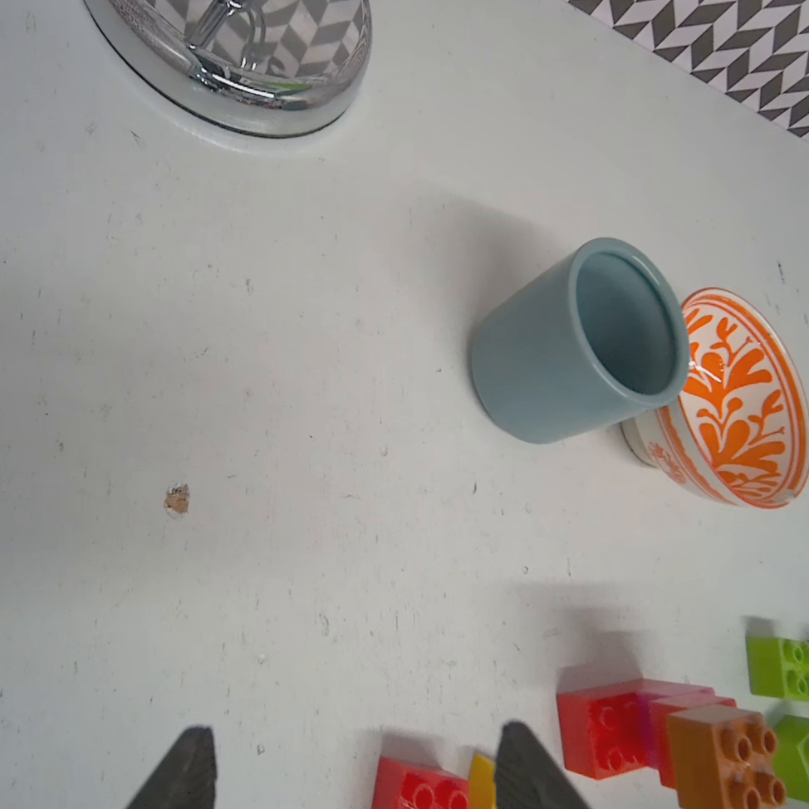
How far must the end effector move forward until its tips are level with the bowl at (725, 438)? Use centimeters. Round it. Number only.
24
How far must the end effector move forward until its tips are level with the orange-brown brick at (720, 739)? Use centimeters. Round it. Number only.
8
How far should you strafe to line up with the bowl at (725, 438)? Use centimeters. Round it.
right: 24
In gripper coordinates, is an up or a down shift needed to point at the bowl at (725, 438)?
down
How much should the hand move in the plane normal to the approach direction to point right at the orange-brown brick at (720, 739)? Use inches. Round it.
right: 6; down: 4
